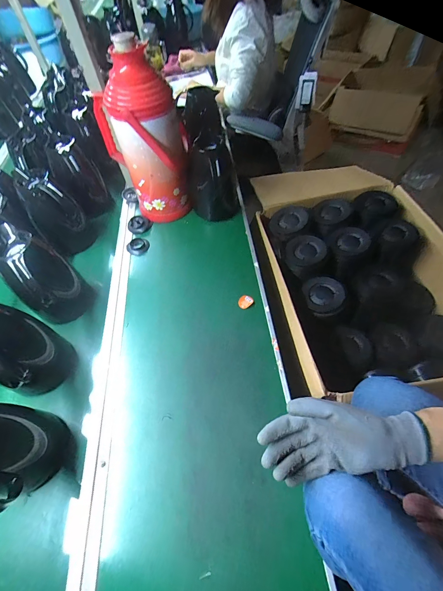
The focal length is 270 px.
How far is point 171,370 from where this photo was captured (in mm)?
566

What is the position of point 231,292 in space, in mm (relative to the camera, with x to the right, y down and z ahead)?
(23, -8, 672)

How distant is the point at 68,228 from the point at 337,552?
82.0 centimetres

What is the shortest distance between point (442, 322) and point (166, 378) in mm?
761

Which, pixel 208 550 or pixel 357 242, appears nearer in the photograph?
pixel 208 550

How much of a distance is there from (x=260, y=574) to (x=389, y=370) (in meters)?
0.526

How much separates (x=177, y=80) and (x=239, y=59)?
17.15 inches

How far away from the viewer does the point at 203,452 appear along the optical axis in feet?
1.576

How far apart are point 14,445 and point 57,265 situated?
33.8 centimetres

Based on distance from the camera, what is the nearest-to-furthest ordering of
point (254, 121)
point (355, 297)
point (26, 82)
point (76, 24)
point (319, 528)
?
point (319, 528), point (76, 24), point (355, 297), point (254, 121), point (26, 82)

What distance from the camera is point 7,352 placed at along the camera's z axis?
18.36 inches

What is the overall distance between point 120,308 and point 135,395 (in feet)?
0.695

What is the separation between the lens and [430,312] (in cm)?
76.8

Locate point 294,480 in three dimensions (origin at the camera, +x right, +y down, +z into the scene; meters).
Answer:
(0.096, 0.242, 0.359)

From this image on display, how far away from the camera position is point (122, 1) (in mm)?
1697

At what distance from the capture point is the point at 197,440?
19.27 inches

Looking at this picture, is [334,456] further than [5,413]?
No

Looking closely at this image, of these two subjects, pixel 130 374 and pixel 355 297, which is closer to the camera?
pixel 130 374

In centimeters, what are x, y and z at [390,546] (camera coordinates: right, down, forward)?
(19.0, 28.2, 30.9)

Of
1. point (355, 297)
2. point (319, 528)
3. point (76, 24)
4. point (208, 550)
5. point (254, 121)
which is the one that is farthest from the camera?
point (254, 121)

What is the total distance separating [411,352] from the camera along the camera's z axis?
0.759m

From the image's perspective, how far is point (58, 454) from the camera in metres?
0.482

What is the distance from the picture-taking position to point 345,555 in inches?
12.61
